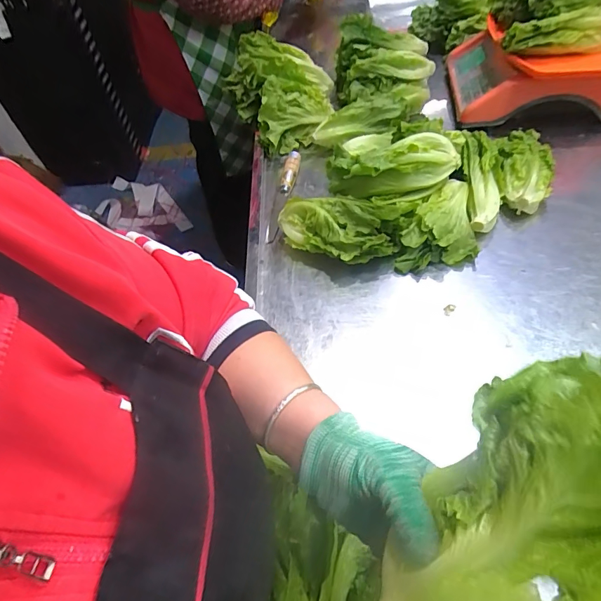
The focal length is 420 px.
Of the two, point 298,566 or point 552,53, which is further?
point 552,53

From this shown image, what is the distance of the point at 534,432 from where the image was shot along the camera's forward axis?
198 mm

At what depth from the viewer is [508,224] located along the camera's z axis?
659mm

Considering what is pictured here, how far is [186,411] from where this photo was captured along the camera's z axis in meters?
0.253

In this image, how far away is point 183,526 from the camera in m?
0.217

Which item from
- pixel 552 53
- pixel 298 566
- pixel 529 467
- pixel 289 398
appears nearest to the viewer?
pixel 529 467

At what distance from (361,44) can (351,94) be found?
3.48 inches

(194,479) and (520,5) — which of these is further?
(520,5)

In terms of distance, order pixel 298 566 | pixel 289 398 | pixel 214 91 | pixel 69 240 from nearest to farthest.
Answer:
pixel 69 240 → pixel 289 398 → pixel 298 566 → pixel 214 91

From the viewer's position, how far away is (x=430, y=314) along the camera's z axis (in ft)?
1.896

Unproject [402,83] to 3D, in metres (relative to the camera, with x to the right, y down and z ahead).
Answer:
(0.197, -0.418, 0.810)

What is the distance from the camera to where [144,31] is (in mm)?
1000

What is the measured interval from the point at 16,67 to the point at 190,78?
3.630 feet

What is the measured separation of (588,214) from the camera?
0.666 metres

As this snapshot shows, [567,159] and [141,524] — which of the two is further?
[567,159]

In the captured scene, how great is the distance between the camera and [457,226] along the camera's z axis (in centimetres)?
60.4

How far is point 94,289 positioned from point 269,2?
37.95 inches

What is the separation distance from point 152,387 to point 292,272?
1.335 ft

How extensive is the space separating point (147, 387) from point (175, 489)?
0.185 ft

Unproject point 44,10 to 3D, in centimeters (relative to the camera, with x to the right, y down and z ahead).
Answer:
(-96.2, -108.8, 157.7)

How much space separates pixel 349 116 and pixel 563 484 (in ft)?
2.330

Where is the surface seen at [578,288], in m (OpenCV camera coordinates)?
(0.381, -0.017, 0.576)

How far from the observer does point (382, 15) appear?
1179mm
